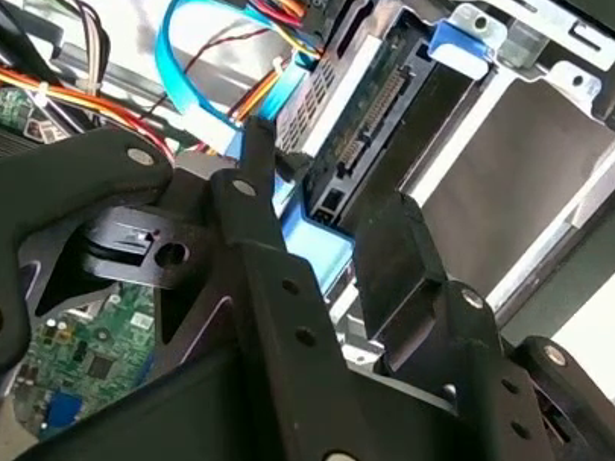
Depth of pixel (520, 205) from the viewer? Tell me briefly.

Relative to the camera, pixel (520, 205) sits at a depth of 9.8 inches.

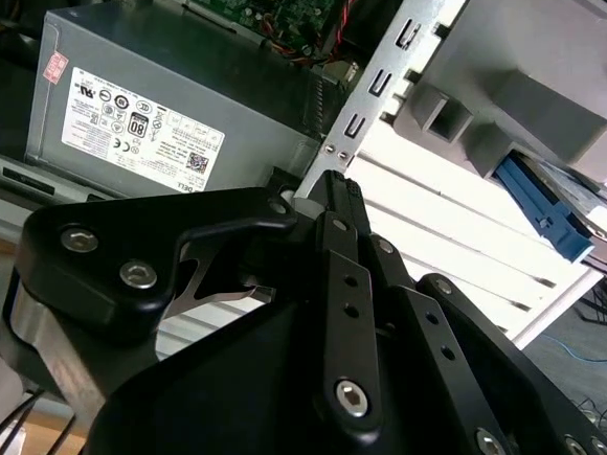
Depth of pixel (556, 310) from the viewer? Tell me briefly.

Relative to the camera, pixel (556, 310) sits at a depth of 18.6 inches.

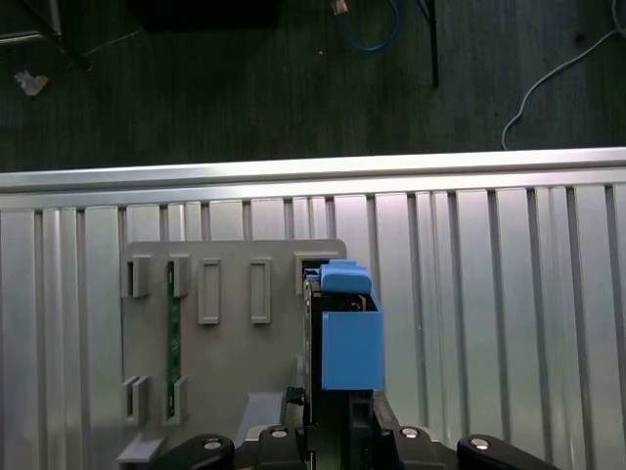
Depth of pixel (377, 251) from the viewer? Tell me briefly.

Relative to the camera, pixel (377, 251) sits at a depth of 14.7 inches.

